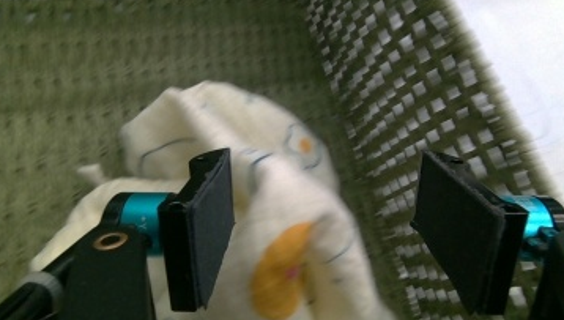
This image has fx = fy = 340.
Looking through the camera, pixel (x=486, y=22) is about 35 centimeters away.
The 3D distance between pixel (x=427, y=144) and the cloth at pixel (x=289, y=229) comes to 8 centimeters.
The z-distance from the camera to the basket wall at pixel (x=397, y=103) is 19 centimeters.
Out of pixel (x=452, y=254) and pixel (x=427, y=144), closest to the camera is pixel (x=452, y=254).
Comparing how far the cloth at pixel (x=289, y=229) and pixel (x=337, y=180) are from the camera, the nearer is the cloth at pixel (x=289, y=229).
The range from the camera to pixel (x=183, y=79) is 23 centimeters.
